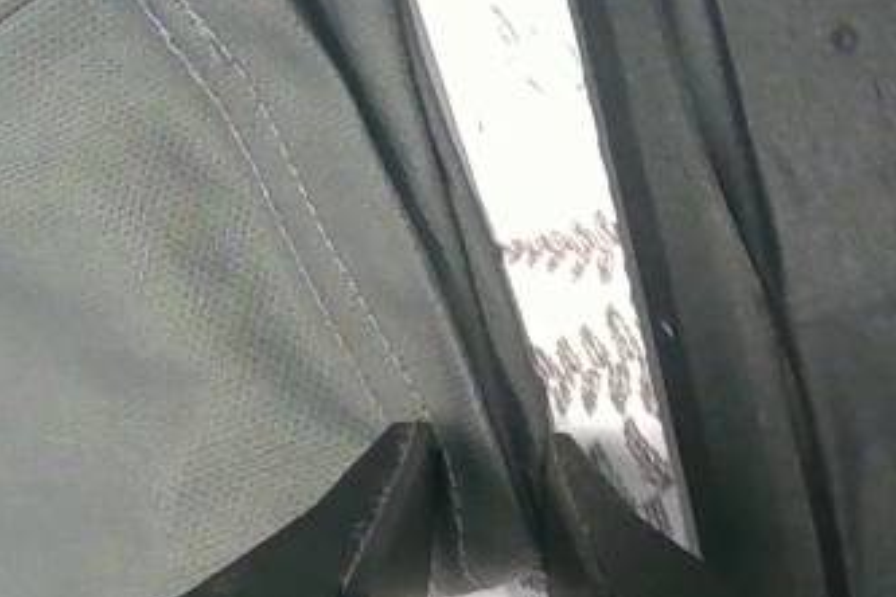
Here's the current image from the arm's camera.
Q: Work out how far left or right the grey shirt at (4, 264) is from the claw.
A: 7.8 cm to the left
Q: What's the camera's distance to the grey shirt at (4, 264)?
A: roughly 17.0 cm
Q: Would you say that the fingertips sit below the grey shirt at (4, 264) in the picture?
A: yes
